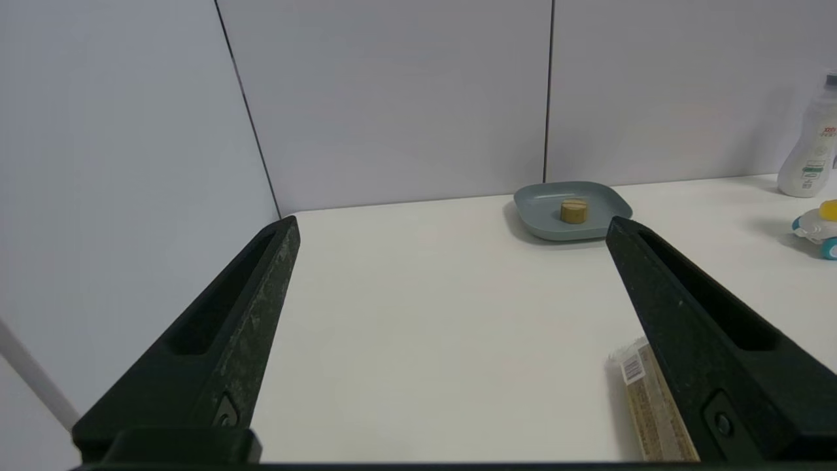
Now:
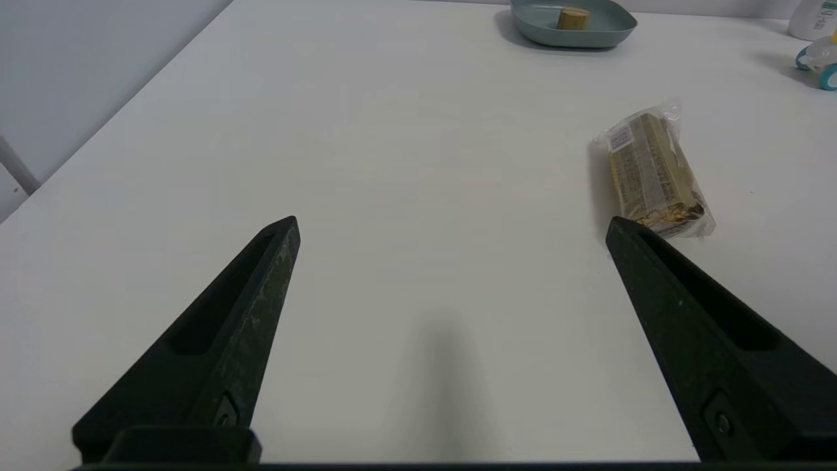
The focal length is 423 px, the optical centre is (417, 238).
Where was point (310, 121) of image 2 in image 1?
[347, 363]
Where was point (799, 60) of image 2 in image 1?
[795, 232]
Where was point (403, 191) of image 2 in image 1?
[435, 446]
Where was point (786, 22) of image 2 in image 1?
[775, 177]
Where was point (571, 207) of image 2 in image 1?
[596, 450]
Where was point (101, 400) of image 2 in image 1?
on the gripper
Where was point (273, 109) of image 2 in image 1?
[313, 351]
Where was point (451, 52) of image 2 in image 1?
[466, 259]
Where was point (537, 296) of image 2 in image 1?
out of view
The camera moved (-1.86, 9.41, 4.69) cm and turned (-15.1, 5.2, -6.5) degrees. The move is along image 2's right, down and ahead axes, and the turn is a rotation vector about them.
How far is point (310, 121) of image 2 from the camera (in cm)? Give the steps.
Same point in image 1: (347, 363)
Lens distortion: small
Without the rotation = (347, 363) rotated by (15.1, -5.2, 6.5) degrees = (303, 239)
Disparity in y = 239 - 121 = 118 px
Pixels from centre = 239 - 238 = 1 px
Depth = (focal length * move down - pixels from centre * move ahead) / disparity = (423 * 9.41 - 1 * 4.69) / 118 = (3980.43 - 4.69) / 118 = 3975.74 / 118 = 33.7 cm
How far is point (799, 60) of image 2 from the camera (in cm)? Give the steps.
Same point in image 1: (795, 232)
Lens distortion: small
Without the rotation = (795, 232) rotated by (15.1, -5.2, 6.5) degrees = (744, 162)
Disparity in y = 162 - 60 = 102 px
Pixels from centre = 162 - 238 = -76 px
Depth = (focal length * move down - pixels from centre * move ahead) / disparity = (423 * 9.41 - (-76) * 4.69) / 102 = (3980.43 - (-356.44)) / 102 = 4336.87 / 102 = 42.5 cm
